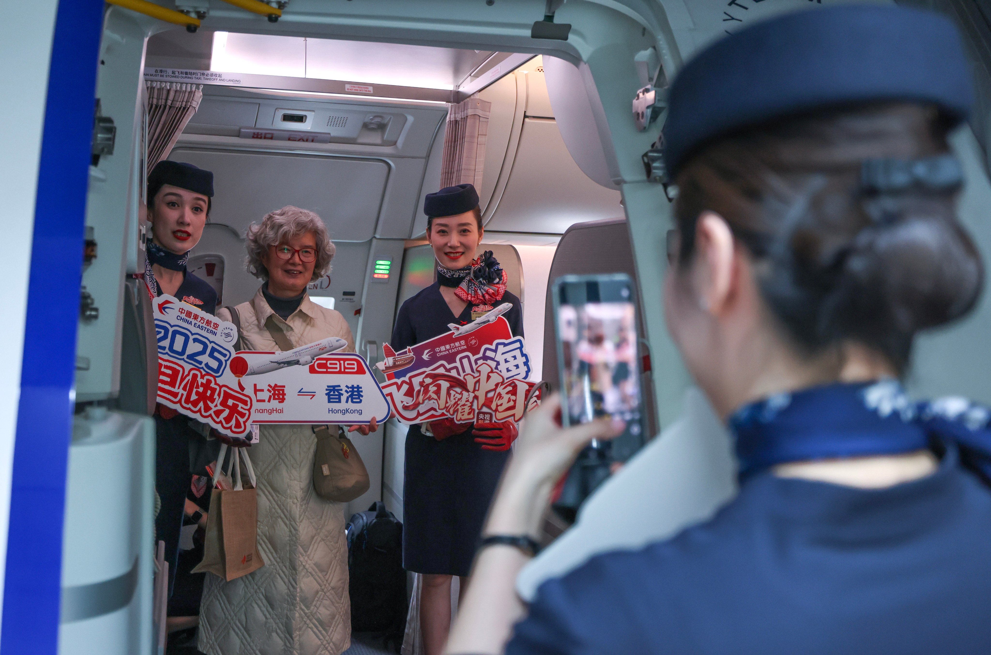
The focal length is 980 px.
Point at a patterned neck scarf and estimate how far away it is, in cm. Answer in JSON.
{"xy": [477, 280], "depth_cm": 321.6}
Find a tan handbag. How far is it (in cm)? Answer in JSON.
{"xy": [330, 449], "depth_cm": 295.4}
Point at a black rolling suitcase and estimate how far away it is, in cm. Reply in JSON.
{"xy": [377, 573], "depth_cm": 361.3}
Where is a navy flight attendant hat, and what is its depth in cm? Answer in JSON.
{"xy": [179, 178], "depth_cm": 303.5}
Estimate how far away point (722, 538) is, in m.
1.25
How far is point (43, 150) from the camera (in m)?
1.63
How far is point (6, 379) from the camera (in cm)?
159.1
